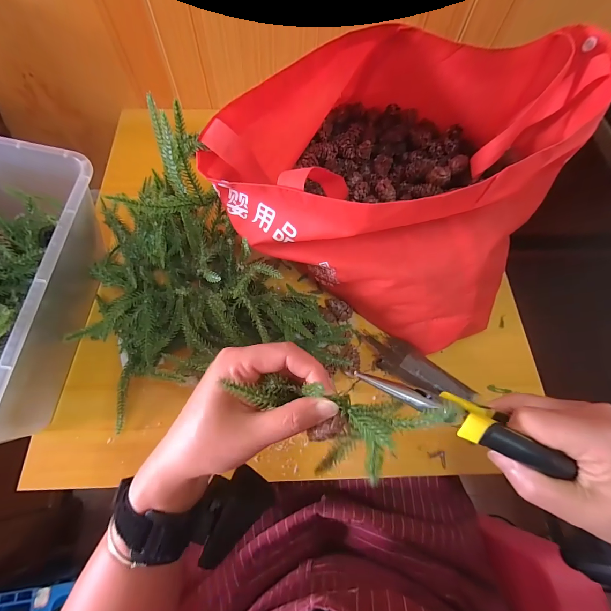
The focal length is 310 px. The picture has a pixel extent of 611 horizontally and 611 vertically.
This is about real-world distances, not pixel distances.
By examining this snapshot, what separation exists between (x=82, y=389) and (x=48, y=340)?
0.090 metres

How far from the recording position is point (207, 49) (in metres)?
0.495

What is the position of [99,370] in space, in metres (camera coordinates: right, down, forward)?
(-0.255, 0.081, 0.375)

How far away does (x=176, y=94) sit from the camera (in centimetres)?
54.9

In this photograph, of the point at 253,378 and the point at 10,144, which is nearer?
the point at 253,378

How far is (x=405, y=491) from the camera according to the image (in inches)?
15.03

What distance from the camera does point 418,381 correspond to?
1.178 ft

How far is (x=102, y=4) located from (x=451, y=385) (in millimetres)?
679

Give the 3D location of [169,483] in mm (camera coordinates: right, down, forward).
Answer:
(-82, 107, 181)

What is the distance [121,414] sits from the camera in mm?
336

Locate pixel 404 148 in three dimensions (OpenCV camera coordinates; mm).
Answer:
(139, -221, 458)

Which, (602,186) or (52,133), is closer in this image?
(602,186)

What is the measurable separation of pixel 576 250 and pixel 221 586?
0.717m

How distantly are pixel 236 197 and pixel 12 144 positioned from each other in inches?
9.00

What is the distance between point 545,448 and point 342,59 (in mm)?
352

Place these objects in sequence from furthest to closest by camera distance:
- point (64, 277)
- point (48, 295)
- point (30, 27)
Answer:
point (30, 27)
point (64, 277)
point (48, 295)

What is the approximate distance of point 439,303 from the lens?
0.345 m

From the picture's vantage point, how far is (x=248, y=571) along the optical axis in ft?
1.041

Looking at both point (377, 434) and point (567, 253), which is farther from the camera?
point (567, 253)

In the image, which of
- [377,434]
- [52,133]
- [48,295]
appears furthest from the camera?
[52,133]

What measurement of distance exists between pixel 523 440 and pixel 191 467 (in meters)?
0.192

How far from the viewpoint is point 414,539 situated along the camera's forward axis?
0.332m

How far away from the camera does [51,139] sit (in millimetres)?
597
